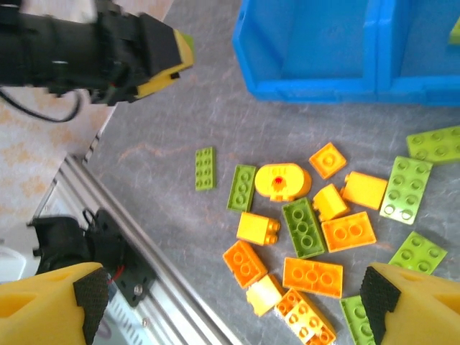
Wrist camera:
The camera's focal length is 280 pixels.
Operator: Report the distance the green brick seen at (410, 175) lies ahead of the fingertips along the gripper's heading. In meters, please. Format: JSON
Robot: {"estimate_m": 0.179}
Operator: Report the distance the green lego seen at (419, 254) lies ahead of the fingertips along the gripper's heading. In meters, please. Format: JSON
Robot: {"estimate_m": 0.133}
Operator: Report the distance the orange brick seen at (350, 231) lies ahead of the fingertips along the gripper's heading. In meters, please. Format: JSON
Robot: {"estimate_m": 0.168}
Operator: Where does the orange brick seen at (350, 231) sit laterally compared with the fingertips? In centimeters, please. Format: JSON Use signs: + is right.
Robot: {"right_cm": 12.3}
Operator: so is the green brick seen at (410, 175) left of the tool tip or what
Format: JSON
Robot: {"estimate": false}
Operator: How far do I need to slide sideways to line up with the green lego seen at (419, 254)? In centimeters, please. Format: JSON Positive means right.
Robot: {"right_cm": 17.5}
